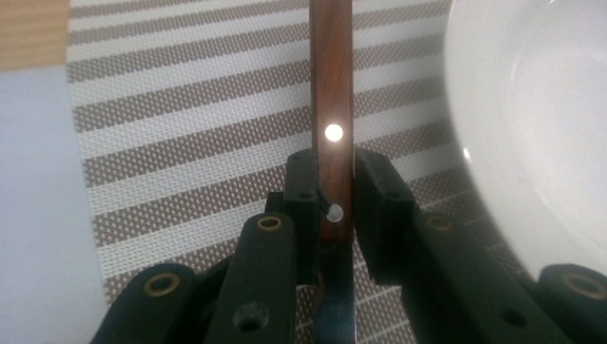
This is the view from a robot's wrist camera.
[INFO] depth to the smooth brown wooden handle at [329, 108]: 9.8 centimetres
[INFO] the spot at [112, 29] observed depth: 14.1 centimetres
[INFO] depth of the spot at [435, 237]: 6.8 centimetres
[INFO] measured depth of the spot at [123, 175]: 12.1 centimetres
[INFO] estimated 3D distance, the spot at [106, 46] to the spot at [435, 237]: 15.2 centimetres
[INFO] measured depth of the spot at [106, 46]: 13.7 centimetres
